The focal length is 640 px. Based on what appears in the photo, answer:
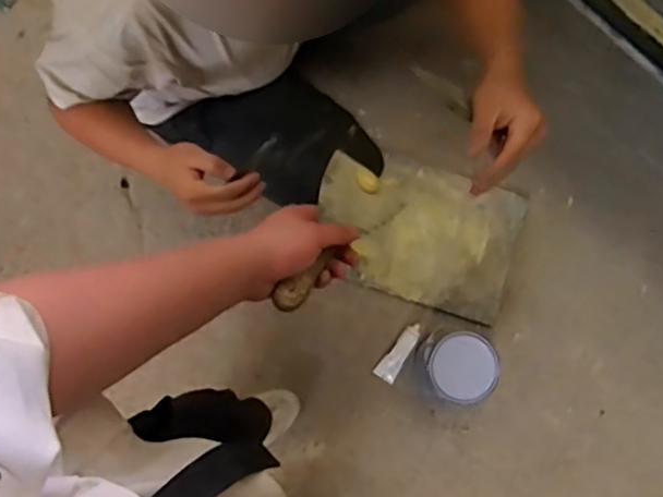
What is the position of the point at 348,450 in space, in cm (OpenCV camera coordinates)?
(4.0, 47.0, 149.9)

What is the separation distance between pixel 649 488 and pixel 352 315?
835mm

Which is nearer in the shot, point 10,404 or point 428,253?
point 10,404

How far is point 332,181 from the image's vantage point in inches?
27.45

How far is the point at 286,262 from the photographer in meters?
0.583

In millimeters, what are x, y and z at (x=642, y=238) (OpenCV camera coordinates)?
(802, -27, 1630)

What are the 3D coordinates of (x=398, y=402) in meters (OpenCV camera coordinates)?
(0.159, 0.364, 1.518)

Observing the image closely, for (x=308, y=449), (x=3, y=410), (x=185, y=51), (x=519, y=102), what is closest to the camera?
(x=3, y=410)

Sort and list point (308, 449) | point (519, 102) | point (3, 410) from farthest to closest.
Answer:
point (308, 449), point (519, 102), point (3, 410)

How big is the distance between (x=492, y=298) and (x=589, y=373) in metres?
0.301

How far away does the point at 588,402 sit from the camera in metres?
1.551

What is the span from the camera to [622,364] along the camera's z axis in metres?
1.563

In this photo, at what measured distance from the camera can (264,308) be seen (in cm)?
152.4

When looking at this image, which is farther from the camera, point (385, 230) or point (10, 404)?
point (385, 230)

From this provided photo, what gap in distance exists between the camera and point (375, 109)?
5.239ft

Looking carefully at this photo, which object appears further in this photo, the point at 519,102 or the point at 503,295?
the point at 503,295

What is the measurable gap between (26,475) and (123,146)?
0.733 m

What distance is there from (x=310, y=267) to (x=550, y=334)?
1134 mm

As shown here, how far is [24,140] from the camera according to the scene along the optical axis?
157.2 centimetres

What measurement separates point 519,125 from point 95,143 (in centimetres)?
61.5

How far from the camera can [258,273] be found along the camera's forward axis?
1.855 ft

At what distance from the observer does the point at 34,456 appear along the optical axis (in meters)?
0.273

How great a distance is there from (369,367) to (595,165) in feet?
2.575
